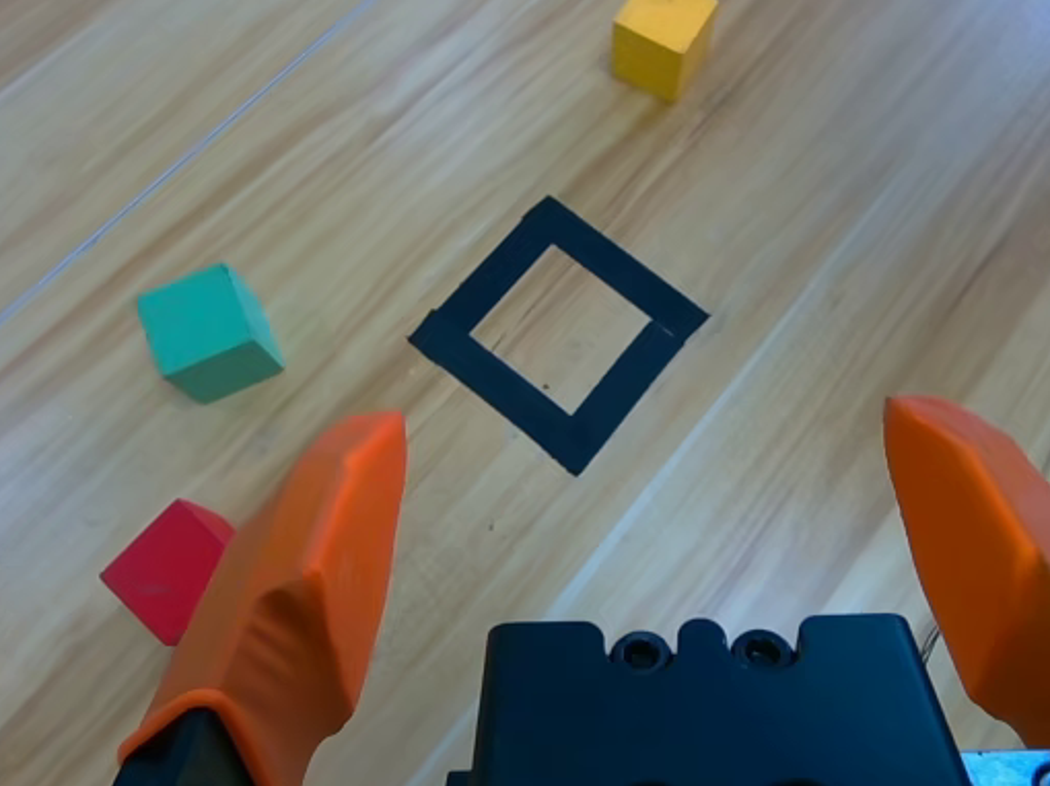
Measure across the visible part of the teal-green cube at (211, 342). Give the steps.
Real span ≈ 5.4 cm
Opposite edges: (184, 275), (232, 392)
Span in the image = √((232 − 184)² + (392 − 275)²) = 126 px
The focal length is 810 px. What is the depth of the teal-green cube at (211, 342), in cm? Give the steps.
Depth = focal length × real span / span in the image = 810 × 5.4 / 126 = 34.7 cm
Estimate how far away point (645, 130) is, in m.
0.42
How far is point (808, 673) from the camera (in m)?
0.08
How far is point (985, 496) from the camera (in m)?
0.10
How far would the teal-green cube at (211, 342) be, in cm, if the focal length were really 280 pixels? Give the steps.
Depth = focal length × real span / span in the image = 280 × 5.4 / 126 = 12.0 cm
